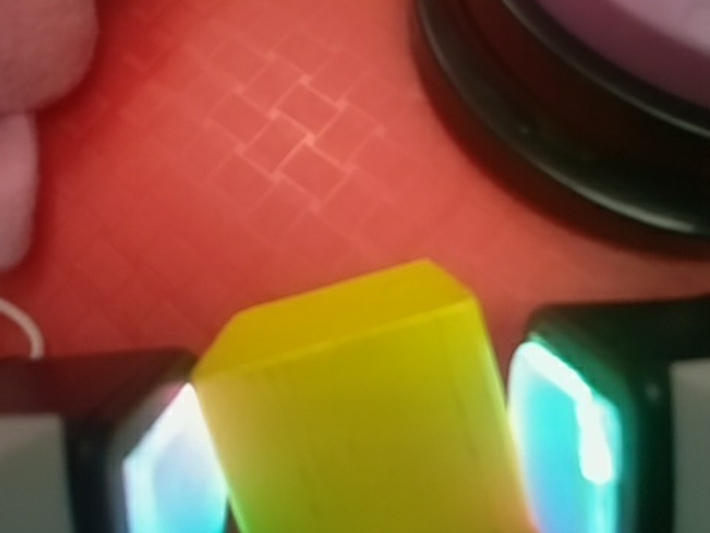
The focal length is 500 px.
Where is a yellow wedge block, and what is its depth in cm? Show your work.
Pixel: (358, 431)
Edges: (227, 478), (503, 401)
Size in pixels = sqrt((503 - 227)^2 + (478 - 401)^2) = 287 px
True size: about 2.7 cm
Depth = focal length * true size / size in pixels = 500 * 2.7 / 287 = 4.7 cm
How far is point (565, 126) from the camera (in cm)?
6.6
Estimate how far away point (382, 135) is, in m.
0.083
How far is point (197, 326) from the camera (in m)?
0.074
